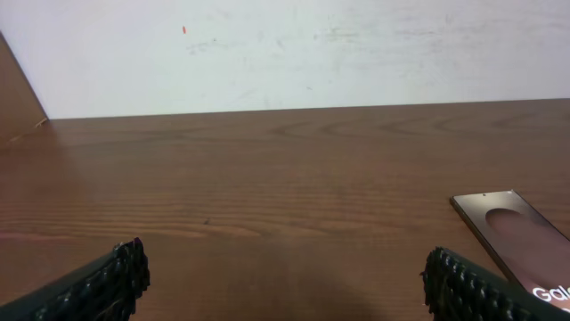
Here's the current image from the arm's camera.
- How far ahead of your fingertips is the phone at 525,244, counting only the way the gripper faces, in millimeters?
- Still 145 millimeters.
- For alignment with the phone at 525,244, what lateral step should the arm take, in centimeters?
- Probably 23.3 centimeters to the right.
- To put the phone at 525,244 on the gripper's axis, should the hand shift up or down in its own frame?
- You'd move down.
